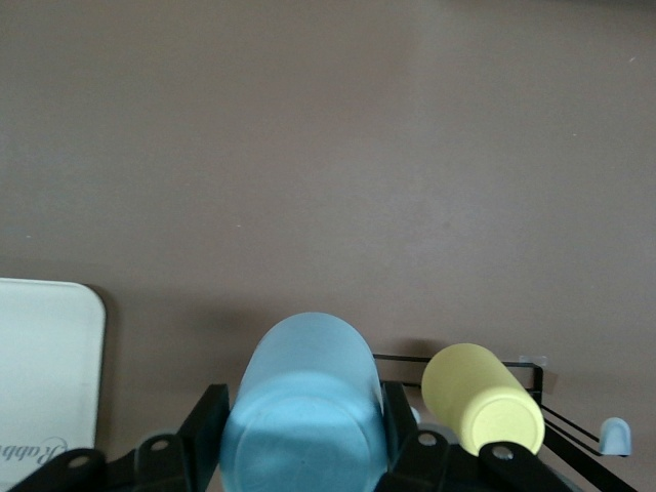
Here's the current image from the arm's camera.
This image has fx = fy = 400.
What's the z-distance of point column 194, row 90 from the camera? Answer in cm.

About 41.0 centimeters

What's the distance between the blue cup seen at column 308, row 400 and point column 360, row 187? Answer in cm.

About 31.0 centimeters

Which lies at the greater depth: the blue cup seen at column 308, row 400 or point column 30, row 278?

Point column 30, row 278

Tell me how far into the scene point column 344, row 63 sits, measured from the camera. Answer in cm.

About 42.0 centimeters

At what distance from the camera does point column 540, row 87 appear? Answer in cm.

About 43.5 centimeters

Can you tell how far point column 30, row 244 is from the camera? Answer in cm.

About 39.8 centimeters

